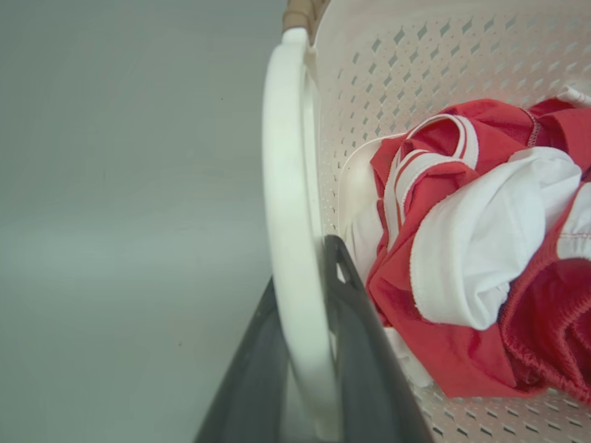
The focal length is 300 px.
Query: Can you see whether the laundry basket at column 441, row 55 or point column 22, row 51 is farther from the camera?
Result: point column 22, row 51
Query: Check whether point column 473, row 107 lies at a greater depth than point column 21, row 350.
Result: no
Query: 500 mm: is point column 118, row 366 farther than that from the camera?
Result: no
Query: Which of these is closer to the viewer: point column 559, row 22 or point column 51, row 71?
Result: point column 559, row 22
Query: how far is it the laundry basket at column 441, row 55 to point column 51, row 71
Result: 444 mm
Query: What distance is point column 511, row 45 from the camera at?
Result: 167 mm
